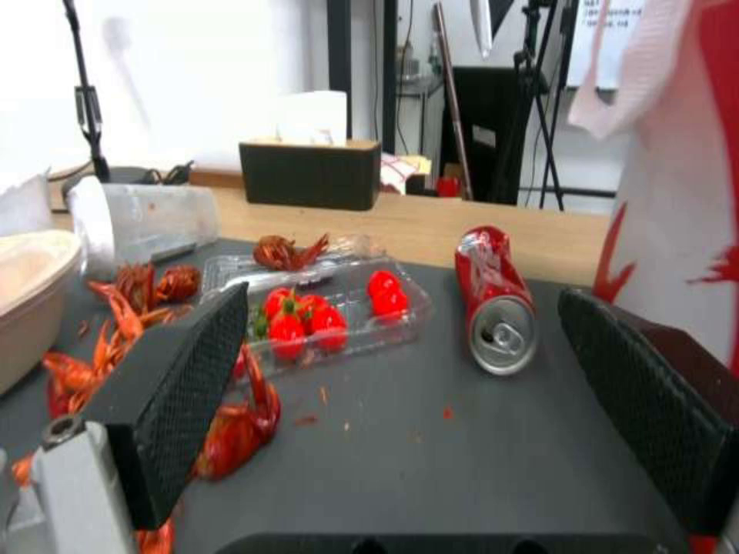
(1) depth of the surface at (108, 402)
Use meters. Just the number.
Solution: 0.071
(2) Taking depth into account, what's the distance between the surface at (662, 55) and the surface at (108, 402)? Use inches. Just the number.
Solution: 8.4
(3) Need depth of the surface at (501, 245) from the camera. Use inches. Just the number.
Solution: 15.1
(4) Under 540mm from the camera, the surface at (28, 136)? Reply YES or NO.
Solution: NO
